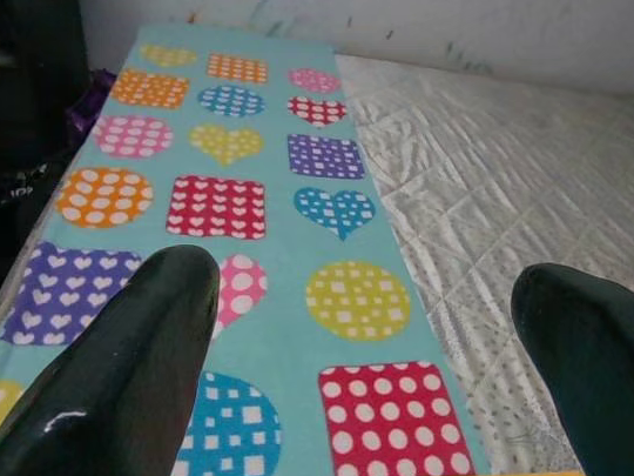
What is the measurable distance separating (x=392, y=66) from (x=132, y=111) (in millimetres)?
753

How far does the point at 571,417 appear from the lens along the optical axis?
3.19 inches

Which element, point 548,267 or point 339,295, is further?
point 339,295

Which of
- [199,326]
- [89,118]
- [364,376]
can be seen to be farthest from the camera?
[89,118]

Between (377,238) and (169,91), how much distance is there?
1.715ft

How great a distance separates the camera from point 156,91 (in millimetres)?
927

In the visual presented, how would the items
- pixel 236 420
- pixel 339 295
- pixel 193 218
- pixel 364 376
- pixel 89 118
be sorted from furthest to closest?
pixel 89 118
pixel 193 218
pixel 339 295
pixel 364 376
pixel 236 420

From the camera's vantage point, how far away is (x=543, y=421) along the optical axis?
497mm

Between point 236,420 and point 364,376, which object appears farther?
point 364,376

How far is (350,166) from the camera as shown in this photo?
2.791 feet

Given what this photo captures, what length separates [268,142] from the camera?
865mm

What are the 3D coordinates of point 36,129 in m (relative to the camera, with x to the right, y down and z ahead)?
(-0.578, -0.223, 1.018)

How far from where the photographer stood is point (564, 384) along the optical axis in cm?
8.3

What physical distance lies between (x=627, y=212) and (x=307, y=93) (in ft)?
2.27

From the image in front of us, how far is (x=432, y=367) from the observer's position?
527mm

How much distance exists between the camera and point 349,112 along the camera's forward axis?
1027 millimetres

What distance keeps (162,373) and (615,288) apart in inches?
3.00

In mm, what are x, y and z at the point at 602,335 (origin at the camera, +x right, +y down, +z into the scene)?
(44, 15, 72)

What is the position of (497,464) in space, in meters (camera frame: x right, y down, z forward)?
(0.175, 0.220, 0.452)

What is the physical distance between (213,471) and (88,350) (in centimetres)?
39.4

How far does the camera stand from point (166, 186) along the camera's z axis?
716 millimetres

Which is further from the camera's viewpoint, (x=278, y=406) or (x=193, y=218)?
(x=193, y=218)

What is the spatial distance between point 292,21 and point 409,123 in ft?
1.60
